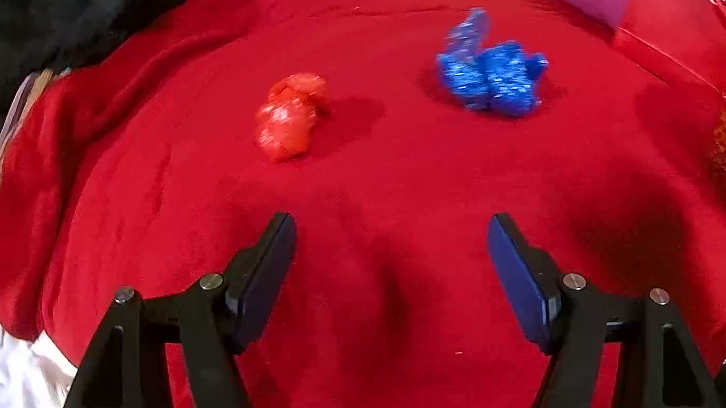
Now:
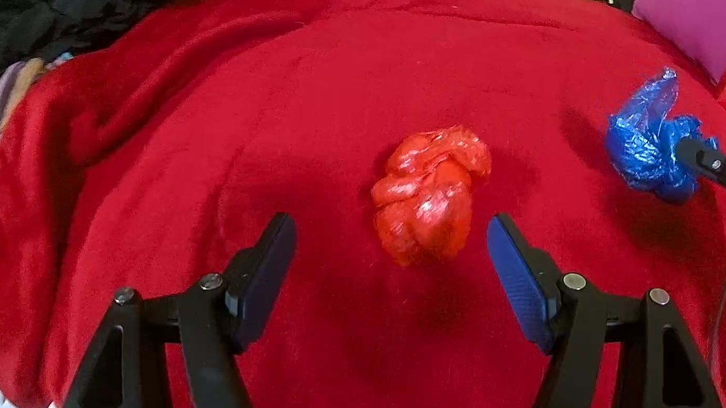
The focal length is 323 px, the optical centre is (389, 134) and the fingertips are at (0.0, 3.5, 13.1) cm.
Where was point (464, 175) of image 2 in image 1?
[299, 96]
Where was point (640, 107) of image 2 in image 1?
[458, 43]
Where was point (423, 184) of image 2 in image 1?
[274, 102]
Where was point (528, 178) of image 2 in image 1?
[376, 111]
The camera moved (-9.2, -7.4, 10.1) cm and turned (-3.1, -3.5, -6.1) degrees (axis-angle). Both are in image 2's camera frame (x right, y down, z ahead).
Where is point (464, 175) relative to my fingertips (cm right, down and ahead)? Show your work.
Match in image 1: (299, 96)
Lens distortion: small
Without the rotation = (299, 96) rotated by (3.1, 3.5, 6.1) degrees = (325, 71)
Disparity in x = 325 - 464 = -139 px
Pixels from centre = 325 - 389 = -64 px
Depth = (focal length × move right - pixels from centre × move ahead) / disparity = (323 × (-9.2) - (-64) × 10.1) / (-139) = (-2971.6 - (-646.4)) / (-139) = -2325.2 / (-139) = 16.7 cm
Right of the camera = (x - centre x) × depth / focal length = (464 - 389) × 16.7 / 323 = 3.9 cm
Down from the camera = (y - centre y) × depth / focal length = (175 - 134) × 16.7 / 323 = 2.1 cm
Offset = (right, down, depth) - fingertips = (3.9, 2.1, 16.7) - (0.0, 3.5, 13.1) = (3.9, -1.4, 3.6) cm
Would the fingertips close on that exact spot? no
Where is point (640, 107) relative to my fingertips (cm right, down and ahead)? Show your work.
Match in image 1: (458, 43)
Lens distortion: too large to triangulate
Estimated depth ≈ 18.2 cm
Right of the camera ≈ 18.3 cm
Down from the camera ≈ -1.9 cm
Offset = (right, down, depth) - fingertips = (18.3, -1.9, 18.2) - (0.0, 3.5, 13.1) = (18.3, -5.4, 5.1) cm
Would the fingertips close on that exact spot? no
